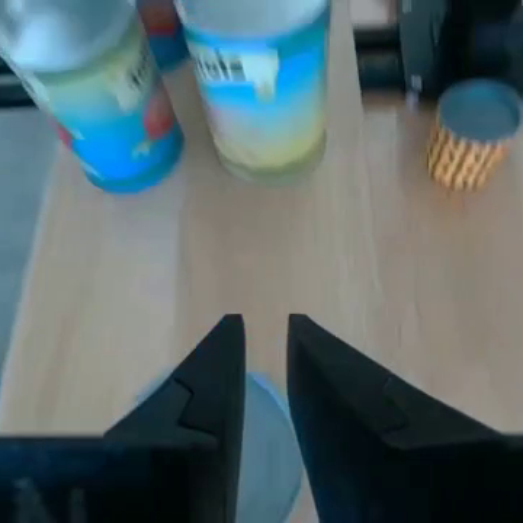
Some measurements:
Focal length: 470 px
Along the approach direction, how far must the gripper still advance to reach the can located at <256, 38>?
0.112 m.

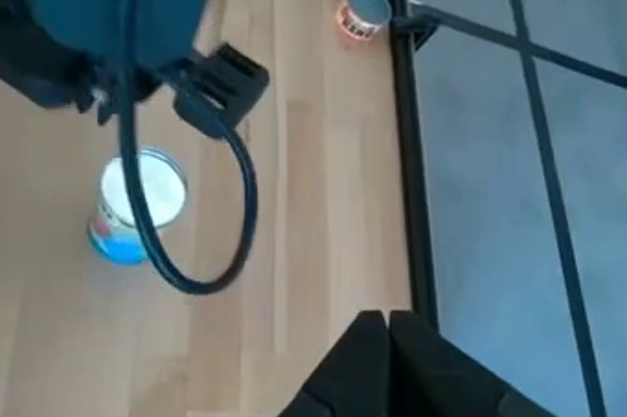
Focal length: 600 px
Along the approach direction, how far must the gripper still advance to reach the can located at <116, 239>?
0.358 m.

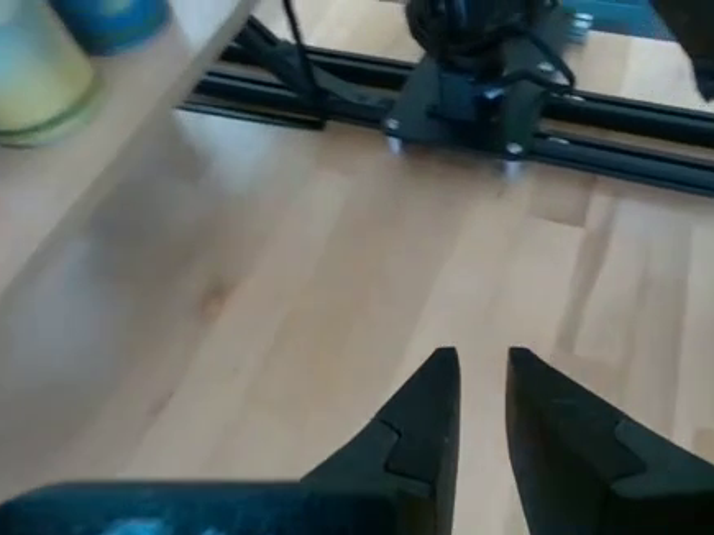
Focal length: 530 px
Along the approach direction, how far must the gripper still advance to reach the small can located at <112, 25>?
0.242 m.

